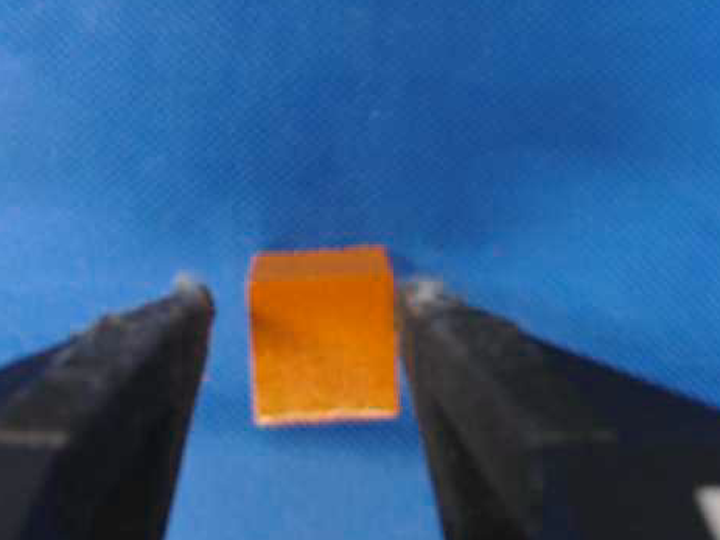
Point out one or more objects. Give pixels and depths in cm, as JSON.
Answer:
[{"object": "block", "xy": [322, 335], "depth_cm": 17.1}]

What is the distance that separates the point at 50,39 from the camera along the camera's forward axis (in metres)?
0.181

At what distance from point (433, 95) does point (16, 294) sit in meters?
0.087

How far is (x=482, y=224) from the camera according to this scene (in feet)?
0.635

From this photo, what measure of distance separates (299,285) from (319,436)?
4.3 centimetres

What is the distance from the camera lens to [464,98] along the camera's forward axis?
0.189m

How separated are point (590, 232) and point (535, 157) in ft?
0.059

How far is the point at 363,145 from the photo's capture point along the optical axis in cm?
18.9

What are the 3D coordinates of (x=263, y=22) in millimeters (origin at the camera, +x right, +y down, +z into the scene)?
(-18, -45, 183)

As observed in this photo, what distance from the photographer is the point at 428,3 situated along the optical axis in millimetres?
185

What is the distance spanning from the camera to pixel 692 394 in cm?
20.4

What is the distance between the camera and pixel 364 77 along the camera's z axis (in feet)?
0.612

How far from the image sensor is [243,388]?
19.7 cm

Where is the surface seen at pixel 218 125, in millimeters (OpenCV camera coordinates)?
(-26, -27, 186)

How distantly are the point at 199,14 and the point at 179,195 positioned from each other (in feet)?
0.109
